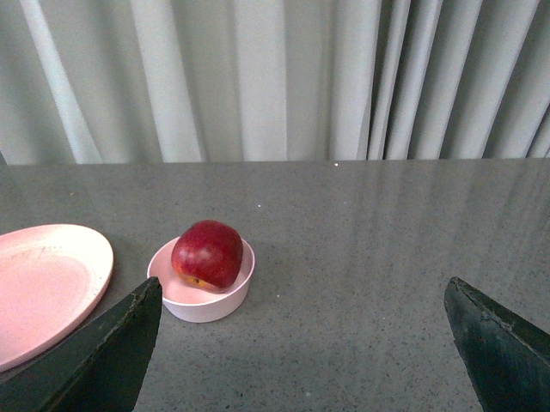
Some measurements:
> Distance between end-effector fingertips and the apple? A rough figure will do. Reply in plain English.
Distance from the claw tips to the apple is estimated at 277 mm.
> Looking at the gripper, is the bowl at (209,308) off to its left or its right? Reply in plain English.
To line up with the bowl, the gripper must shift left.
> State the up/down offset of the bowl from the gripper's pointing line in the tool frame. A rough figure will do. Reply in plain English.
Aligning the fingers with the bowl, as seen in the wrist camera, takes a vertical move of 197 mm down.
